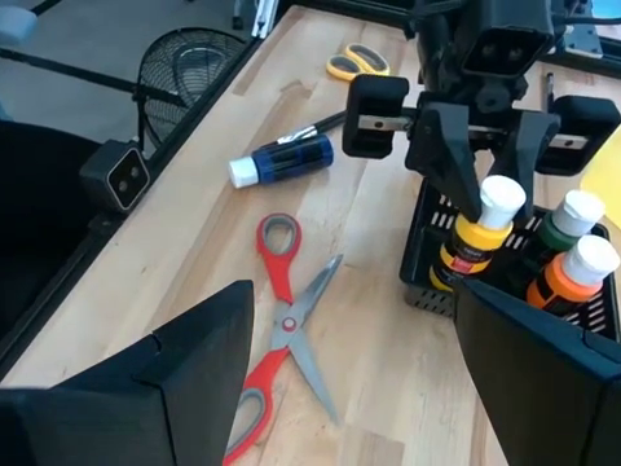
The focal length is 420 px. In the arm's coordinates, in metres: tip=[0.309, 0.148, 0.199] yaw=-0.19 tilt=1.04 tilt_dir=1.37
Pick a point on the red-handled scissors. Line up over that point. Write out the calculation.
Red-handled scissors: pixel (278, 329)
Where the gripper would land: (333, 462)
Gap right in the image ≈ -0.040 m
Gap up in the image ≈ 0.088 m
Image right, in the arm's axes = (cos(yaw), sin(yaw)) = (cos(-0.19), sin(-0.19)) = (0.982, -0.189)
Image up, in the arm's axes = (-sin(yaw), cos(yaw)) = (0.189, 0.982)
Move = gap right × image right + gap up × image up = -0.040 × (0.982, -0.189) + 0.088 × (0.189, 0.982) = (-0.023, 0.094) m
New position = tip + move = (0.309, 0.148) + (-0.023, 0.094) = (0.286, 0.242) m
Distance to move = √((-0.023)² + 0.094²) = 0.097 m
Lined up to begin with (within 0.02 m)? 0.097 ≥ 0.02, so no
